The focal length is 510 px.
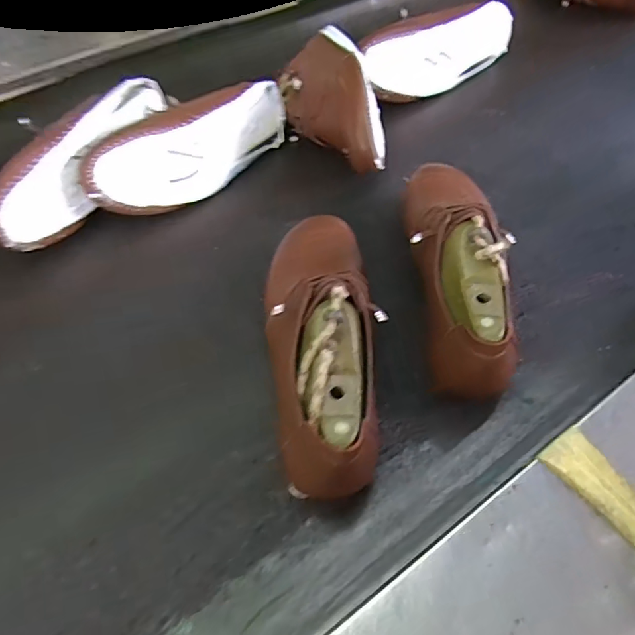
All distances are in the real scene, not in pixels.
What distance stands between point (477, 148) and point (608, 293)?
0.776ft

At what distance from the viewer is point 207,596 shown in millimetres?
320

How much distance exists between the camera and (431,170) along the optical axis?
500 millimetres

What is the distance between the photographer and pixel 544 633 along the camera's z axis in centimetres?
27.2

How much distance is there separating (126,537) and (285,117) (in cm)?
44.9

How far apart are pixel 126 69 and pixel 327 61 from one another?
0.970 ft

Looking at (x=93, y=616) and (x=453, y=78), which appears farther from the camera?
(x=453, y=78)

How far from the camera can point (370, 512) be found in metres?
0.348

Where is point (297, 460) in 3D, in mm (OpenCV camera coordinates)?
(-13, 93, 336)

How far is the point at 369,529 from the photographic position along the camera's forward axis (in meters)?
0.340

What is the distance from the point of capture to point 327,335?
32.2cm

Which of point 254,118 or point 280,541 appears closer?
point 280,541

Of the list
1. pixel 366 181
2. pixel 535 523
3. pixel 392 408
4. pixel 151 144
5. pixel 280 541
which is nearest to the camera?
pixel 535 523

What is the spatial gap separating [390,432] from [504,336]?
11.0cm

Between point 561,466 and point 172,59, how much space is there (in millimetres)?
686

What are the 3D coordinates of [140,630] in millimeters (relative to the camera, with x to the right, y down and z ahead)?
(-107, 189, 310)

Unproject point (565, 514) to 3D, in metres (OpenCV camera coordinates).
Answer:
(0.150, 0.119, 0.310)

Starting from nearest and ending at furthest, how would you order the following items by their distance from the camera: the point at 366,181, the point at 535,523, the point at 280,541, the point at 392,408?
the point at 535,523
the point at 280,541
the point at 392,408
the point at 366,181

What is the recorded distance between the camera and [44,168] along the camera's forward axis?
451mm

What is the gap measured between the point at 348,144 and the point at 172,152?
0.170 m

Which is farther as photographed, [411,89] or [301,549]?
[411,89]

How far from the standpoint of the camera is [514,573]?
11.37 inches

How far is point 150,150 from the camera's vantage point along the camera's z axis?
0.474 metres
